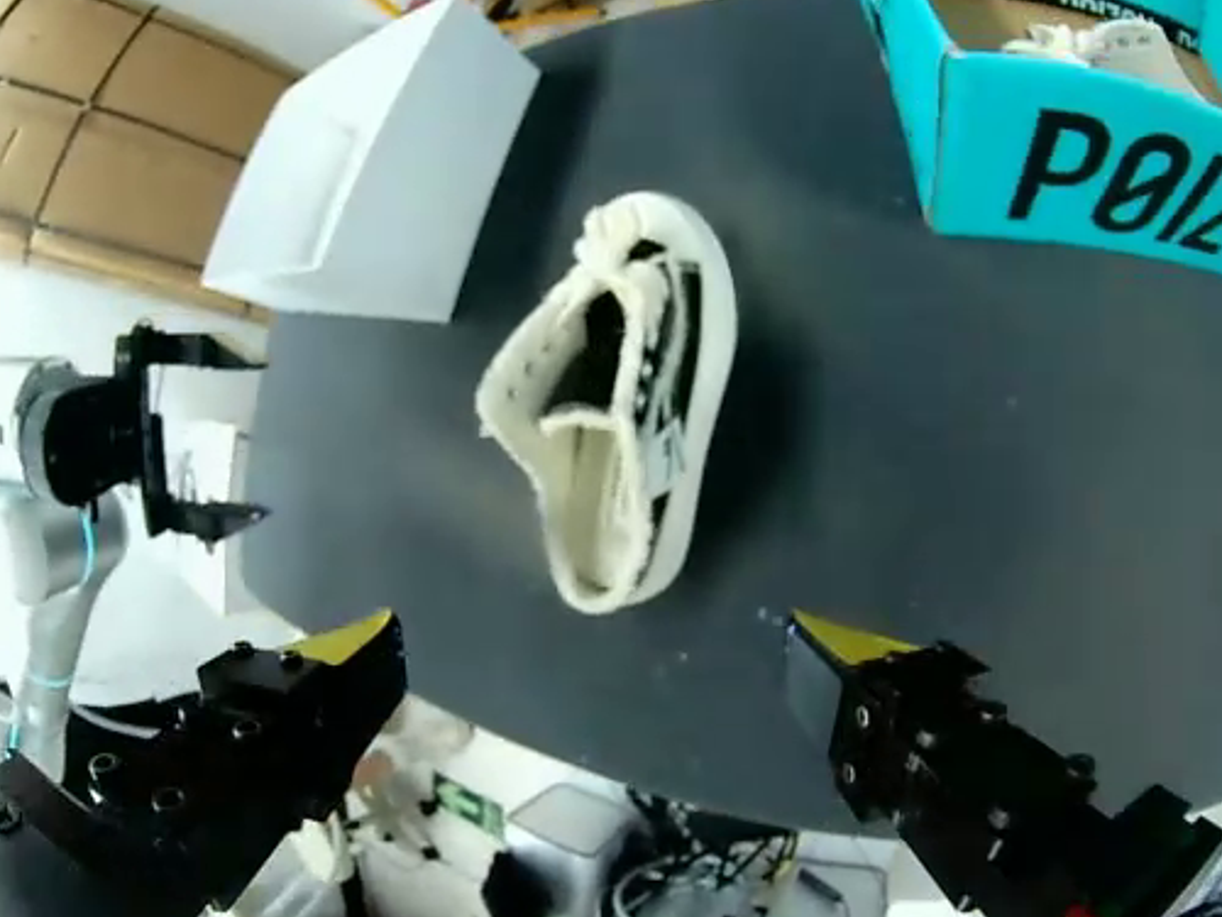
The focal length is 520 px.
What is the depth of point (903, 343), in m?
0.26
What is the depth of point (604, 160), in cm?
38.4
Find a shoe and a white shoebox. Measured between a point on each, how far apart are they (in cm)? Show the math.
Shoe: pixel (582, 414), depth: about 26.1 cm
White shoebox: pixel (370, 174), depth: about 33.1 cm
Gap across the image: about 25.3 cm
Depth gap = 33.1 - 26.1 = 7.0 cm
Total distance = sqrt(gap across the image^2 + depth gap^2) = sqrt(25.3^2 + 7.0^2) = 26.3 cm
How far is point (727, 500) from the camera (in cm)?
30.6
